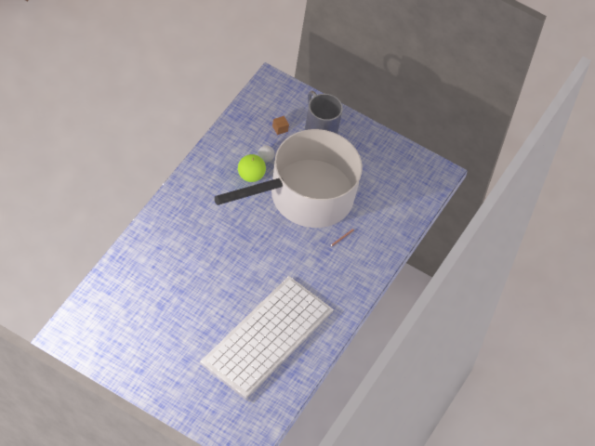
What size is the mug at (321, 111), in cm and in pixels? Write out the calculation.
True span ≈ 7.7 cm
Edges: (308, 110), (340, 114)
Span in the image = √((340 - 308)² + (114 - 110)²) = 32 px
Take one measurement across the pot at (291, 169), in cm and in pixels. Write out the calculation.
True span ≈ 19.5 cm
Edges: (281, 212), (301, 131)
Span in the image = √((301 - 281)² + (212 - 131)²) = 83 px
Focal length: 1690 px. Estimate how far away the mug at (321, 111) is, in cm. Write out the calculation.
Depth = focal length · true span / span in the image = 1690 · 7.7 / 32 = 406.7 cm
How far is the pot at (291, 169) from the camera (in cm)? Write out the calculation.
Depth = focal length · true span / span in the image = 1690 · 19.5 / 83 = 397.0 cm
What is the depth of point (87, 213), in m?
4.815
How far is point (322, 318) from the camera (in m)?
3.738
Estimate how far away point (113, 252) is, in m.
3.795
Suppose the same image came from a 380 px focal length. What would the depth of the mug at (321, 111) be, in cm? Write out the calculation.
Depth = focal length · true span / span in the image = 380 · 7.7 / 32 = 91.4 cm
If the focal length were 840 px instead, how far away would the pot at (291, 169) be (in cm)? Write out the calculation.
Depth = focal length · true span / span in the image = 840 · 19.5 / 83 = 197.3 cm
